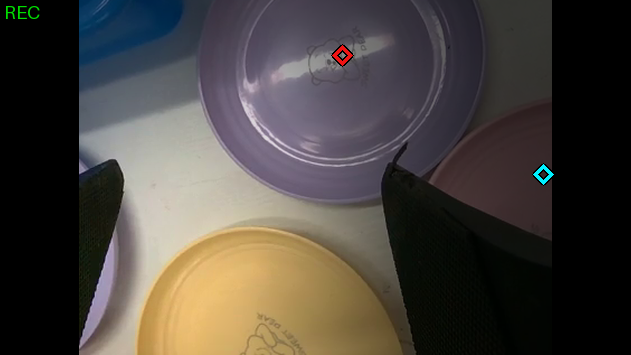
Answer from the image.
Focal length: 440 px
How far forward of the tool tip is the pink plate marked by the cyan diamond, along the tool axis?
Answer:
The gripper's remaining advance to be level with the pink plate marked by the cyan diamond is 7.2 centimetres.
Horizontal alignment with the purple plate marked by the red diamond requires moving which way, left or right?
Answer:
In this image, the purple plate marked by the red diamond sits on the gripper's right.
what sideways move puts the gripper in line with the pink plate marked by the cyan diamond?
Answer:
Seen from the wrist camera, the pink plate marked by the cyan diamond is offset from the fingertips by 18.4 centimetres to the right.
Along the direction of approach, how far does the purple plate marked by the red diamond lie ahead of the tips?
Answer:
The approach depth from the fingertips to the purple plate marked by the red diamond is about 16.3 centimetres.
